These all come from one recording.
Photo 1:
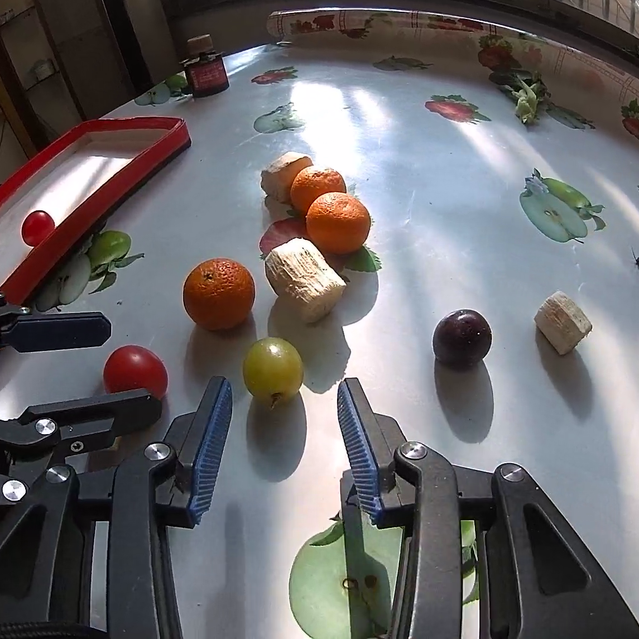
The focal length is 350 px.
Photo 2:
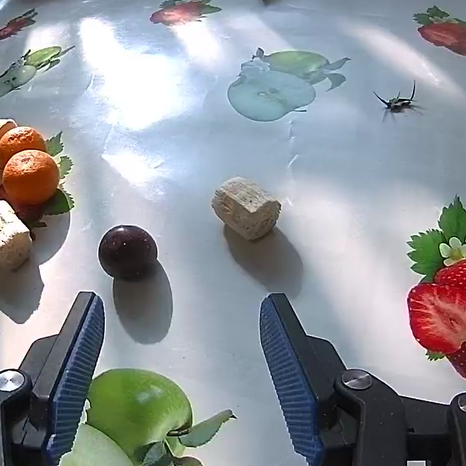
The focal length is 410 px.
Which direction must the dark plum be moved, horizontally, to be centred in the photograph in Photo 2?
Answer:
right
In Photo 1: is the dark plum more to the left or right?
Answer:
right
